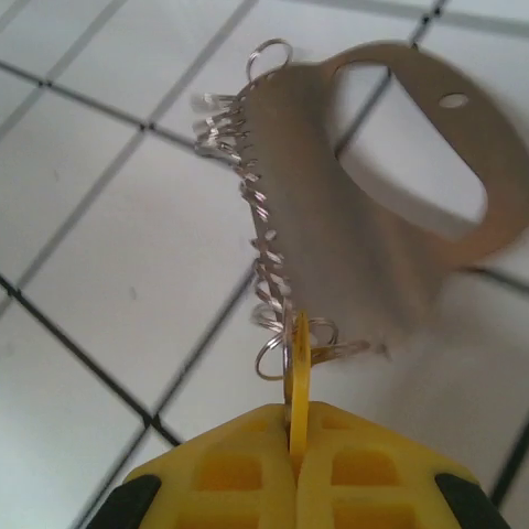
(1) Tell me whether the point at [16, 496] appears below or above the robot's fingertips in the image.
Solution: Below.
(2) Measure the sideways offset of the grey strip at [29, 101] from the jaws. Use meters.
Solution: Left 0.158 meters.
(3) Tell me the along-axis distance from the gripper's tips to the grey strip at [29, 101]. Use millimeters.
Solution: Approx. 210 millimeters.
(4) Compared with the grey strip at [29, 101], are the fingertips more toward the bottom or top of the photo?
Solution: Bottom.
